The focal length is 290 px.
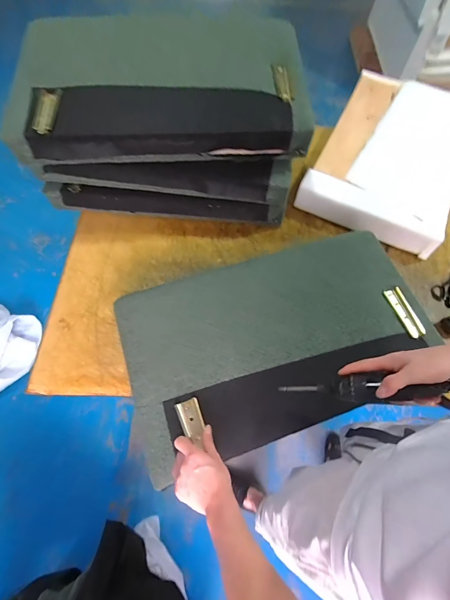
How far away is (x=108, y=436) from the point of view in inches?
52.12

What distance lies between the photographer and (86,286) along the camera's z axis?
0.861m

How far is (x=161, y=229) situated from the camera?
98.3 centimetres

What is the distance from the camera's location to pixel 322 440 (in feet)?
3.972

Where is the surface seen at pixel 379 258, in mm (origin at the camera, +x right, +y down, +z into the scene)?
(426, -114, 808)

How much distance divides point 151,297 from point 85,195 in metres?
0.450

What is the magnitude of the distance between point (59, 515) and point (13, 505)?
0.202 m

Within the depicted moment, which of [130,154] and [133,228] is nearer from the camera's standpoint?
[130,154]

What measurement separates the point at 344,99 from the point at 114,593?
3.138 metres

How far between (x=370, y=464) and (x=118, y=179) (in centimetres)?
89.6

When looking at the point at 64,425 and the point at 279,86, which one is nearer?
the point at 279,86

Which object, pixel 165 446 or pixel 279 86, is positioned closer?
pixel 165 446

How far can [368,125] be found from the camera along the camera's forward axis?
41.79 inches

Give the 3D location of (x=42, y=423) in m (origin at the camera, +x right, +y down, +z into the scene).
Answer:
(-0.831, 0.568, 1.346)

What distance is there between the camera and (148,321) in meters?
0.688

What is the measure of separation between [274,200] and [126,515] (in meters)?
1.328

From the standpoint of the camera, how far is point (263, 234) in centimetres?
96.7

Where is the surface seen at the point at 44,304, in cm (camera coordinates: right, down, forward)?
(-94.1, 2.5, 155.7)

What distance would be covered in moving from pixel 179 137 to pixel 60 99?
0.299 metres

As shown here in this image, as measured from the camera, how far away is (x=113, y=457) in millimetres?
1292

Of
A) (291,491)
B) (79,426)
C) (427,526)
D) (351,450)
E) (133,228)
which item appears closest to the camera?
(427,526)

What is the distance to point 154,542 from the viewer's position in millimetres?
1159

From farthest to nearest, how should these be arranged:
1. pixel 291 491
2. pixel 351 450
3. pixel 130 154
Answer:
1. pixel 130 154
2. pixel 291 491
3. pixel 351 450
